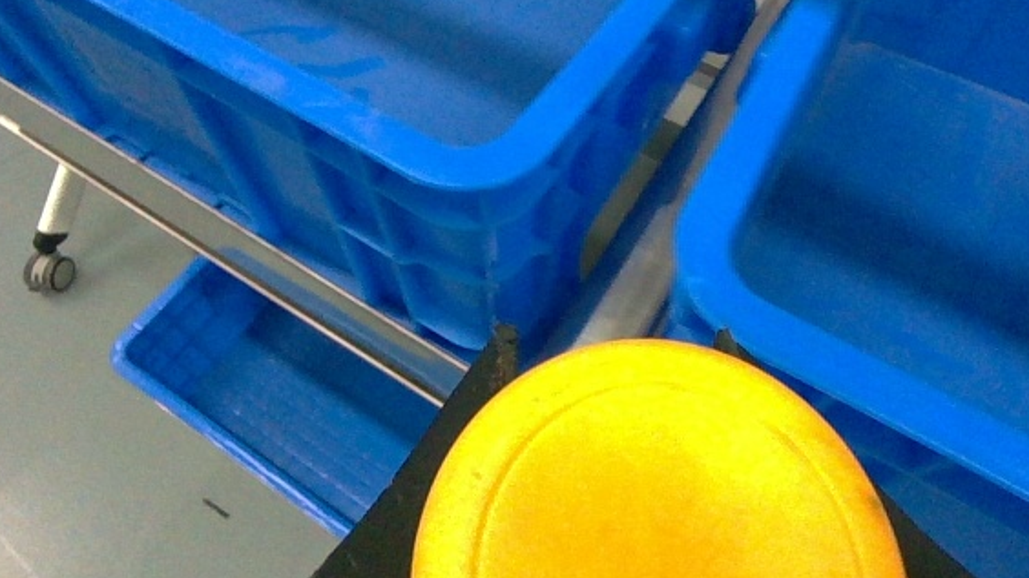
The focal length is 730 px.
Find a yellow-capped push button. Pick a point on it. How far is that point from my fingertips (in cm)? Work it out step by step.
Where the fingertips would meet: at (606, 362), depth ≈ 10.1 cm
Yellow-capped push button: at (661, 489), depth ≈ 6.6 cm
Forward = object depth − fingertip depth = 6.6 − 10.1 = -3.5 cm
Right of the fingertips ≈ 0.2 cm
Down from the fingertips ≈ 0.4 cm
Distance = √(forward² + right² + down²) = √((-3.5)² + 0.2² + 0.4²) = 3.5 cm
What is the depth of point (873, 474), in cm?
20.0
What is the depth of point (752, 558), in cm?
6.4
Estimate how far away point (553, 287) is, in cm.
32.6
